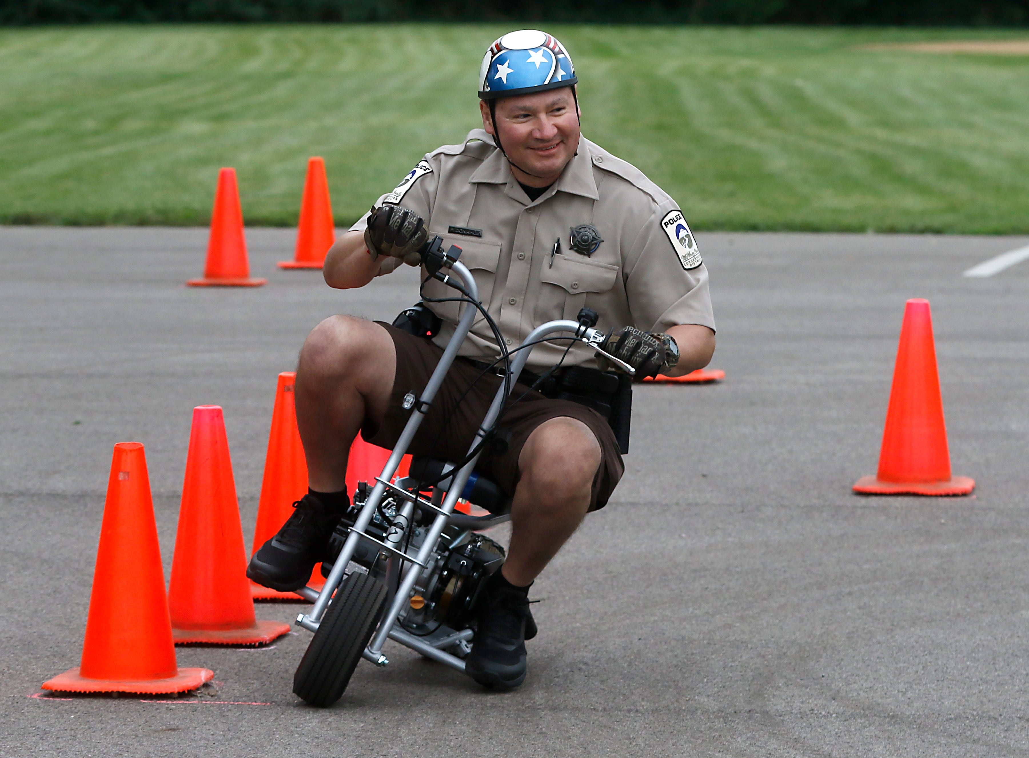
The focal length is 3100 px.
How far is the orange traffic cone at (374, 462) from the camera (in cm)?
1021.1
